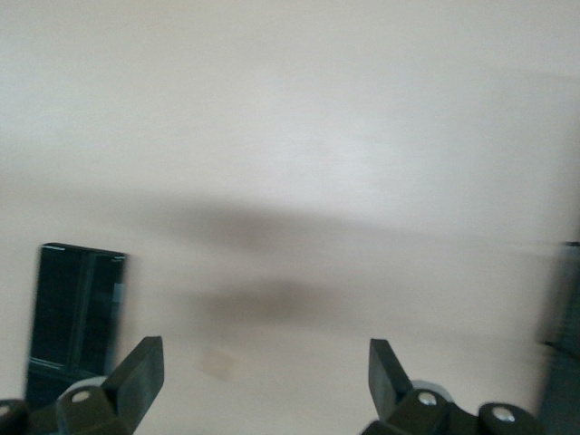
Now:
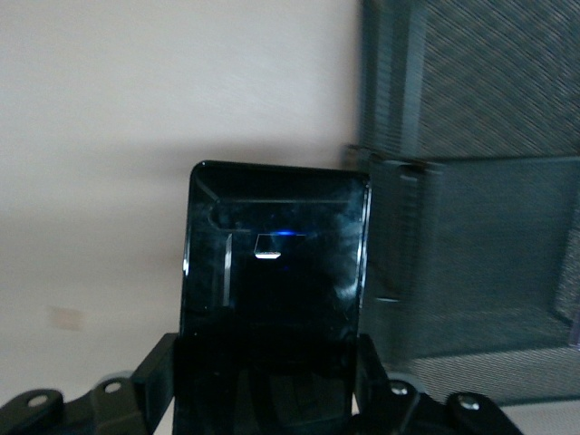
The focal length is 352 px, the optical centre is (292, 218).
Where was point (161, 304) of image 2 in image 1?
[326, 374]
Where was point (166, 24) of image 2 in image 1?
[422, 89]
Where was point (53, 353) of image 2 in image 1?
[193, 401]
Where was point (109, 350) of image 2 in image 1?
[252, 413]
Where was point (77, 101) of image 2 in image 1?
[314, 143]
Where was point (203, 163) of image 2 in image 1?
moved
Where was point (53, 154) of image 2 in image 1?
[272, 189]
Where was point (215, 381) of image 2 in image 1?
moved
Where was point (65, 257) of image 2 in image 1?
[245, 297]
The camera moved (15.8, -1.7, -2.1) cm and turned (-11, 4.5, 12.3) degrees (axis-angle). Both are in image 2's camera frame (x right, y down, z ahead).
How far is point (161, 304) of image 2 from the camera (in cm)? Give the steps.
Match in image 1: (326, 374)
Lens distortion: small
With the camera's turn undone = (326, 374) rotated by (11, -4.5, -12.3) degrees = (320, 291)
Parallax in x = 320 − 161 = 159 px
Pixels from centre = 320 − 292 = 28 px
Depth = (focal length × move right − pixels from centre × move ahead) / parallax = (352 × 15.8 − 28 × (-2.1)) / 159 = (5561.6 − (-58.8)) / 159 = 5620.4 / 159 = 35.3 cm
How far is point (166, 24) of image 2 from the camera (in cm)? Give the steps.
Match in image 1: (422, 89)
Lens distortion: small
With the camera's turn undone = (422, 89) rotated by (11, -4.5, -12.3) degrees = (363, -15)
Parallax in x = 363 − 166 = 197 px
Pixels from centre = 363 − 292 = 71 px
Depth = (focal length × move right − pixels from centre × move ahead) / parallax = (352 × 15.8 − 71 × (-2.1)) / 197 = (5561.6 − (-149.1)) / 197 = 5710.7 / 197 = 29.0 cm
